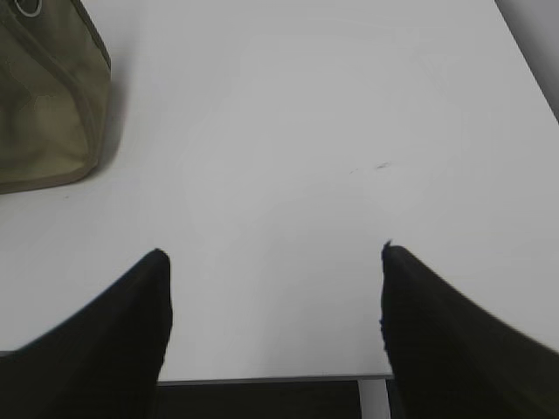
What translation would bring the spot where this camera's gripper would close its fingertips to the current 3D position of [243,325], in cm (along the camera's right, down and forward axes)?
(-2.8, 7.6, 21.1)

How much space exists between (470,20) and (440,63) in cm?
8.4

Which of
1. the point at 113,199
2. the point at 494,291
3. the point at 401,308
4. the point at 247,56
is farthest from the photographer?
the point at 247,56

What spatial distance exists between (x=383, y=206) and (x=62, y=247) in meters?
0.283

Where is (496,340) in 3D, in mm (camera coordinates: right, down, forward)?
(38, 26, 75)

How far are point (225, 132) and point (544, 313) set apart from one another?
0.317 meters

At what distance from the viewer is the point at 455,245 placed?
0.358 meters

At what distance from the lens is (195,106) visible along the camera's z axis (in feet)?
1.497

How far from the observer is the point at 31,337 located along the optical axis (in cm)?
33.6

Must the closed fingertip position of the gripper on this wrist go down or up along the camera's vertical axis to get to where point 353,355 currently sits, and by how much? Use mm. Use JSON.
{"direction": "down", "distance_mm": 94}

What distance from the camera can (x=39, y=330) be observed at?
0.339 m

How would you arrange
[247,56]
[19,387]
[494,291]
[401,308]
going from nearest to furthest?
[19,387], [401,308], [494,291], [247,56]

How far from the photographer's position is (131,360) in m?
0.090

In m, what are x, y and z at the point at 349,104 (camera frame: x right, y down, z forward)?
(0.071, -0.093, 0.446)

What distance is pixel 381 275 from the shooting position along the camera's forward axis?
0.347 meters

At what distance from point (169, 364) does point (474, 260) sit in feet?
0.830

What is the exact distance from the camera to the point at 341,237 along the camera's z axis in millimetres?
367

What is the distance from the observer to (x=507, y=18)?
0.528m

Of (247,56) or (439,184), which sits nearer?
(439,184)

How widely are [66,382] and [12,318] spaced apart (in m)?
0.342

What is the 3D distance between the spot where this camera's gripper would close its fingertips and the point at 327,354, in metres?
0.221

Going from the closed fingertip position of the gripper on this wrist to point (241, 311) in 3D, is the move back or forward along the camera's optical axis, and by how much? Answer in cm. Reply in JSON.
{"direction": "forward", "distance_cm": 21.7}

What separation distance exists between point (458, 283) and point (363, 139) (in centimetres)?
16.0

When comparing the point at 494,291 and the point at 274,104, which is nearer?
the point at 494,291

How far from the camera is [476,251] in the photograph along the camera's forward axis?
0.354 metres

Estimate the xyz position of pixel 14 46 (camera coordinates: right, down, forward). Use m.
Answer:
(-0.195, -0.107, 0.315)
